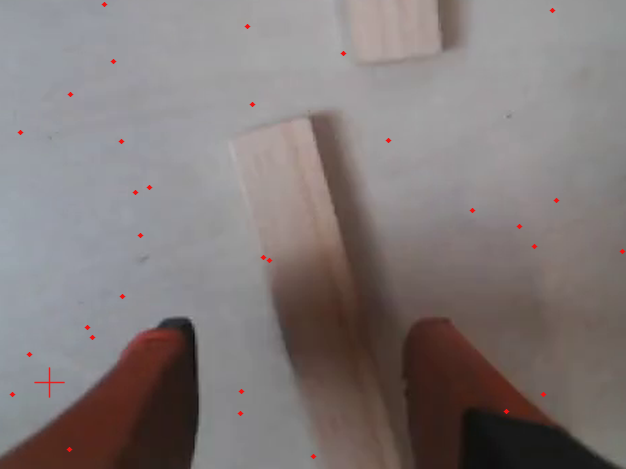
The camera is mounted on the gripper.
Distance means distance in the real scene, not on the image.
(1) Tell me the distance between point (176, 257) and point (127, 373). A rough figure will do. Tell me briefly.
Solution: Straight-line distance, point (176, 257) to point (127, 373): 2 inches.
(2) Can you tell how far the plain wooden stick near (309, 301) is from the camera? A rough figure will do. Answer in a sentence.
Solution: The z-distance from the camera to the plain wooden stick near (309, 301) is 6 inches.
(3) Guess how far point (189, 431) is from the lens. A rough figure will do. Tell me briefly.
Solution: The z-distance from the camera to point (189, 431) is 4 inches.
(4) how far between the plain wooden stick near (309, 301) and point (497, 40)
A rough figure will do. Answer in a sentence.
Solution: The direct distance between the plain wooden stick near (309, 301) and point (497, 40) works out to 3 inches.
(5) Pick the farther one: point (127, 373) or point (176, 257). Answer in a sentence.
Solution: When point (127, 373) and point (176, 257) are compared by camera distance, the farther is point (176, 257).
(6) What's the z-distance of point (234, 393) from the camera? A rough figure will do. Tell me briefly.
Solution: From the lens, point (234, 393) is about 6 inches away.
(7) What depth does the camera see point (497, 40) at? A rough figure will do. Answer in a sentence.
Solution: From the viewpoint of this photo, point (497, 40) is 5 inches away.
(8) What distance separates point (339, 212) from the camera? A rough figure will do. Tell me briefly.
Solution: Looking through the camera, point (339, 212) is about 6 inches away.
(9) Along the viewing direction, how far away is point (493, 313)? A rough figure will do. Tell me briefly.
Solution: The camera sees point (493, 313) at a depth of 6 inches.
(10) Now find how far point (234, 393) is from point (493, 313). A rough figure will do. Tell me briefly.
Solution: Straight-line distance, point (493, 313) to point (234, 393): 2 inches.
